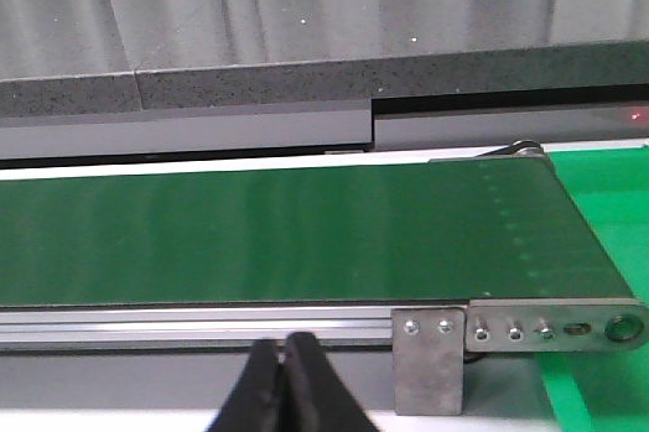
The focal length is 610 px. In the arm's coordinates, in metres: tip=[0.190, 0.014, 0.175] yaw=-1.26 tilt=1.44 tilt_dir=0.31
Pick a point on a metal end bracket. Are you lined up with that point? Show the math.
Metal end bracket: pixel (431, 359)
Spot straight below the gripper: below the image
Error right in the image ≈ 0.062 m
Error up in the image ≈ 0.142 m
Image right, in the arm's axes = (cos(yaw), sin(yaw)) = (cos(-1.26), sin(-1.26)) = (0.306, -0.952)
Image up, in the arm's axes = (-sin(yaw), cos(yaw)) = (0.952, 0.306)
Move = error right × image right + error up × image up = 0.062 × (0.306, -0.952) + 0.142 × (0.952, 0.306) = (0.154, -0.016) m
Goal = tip + move = (0.190, 0.014) + (0.154, -0.016) = (0.344, -0.002) m
Distance to move = √(0.154² + (-0.016)²) = 0.155 m
Lined up (within 0.02 m)? 0.155 ≥ 0.02, so no
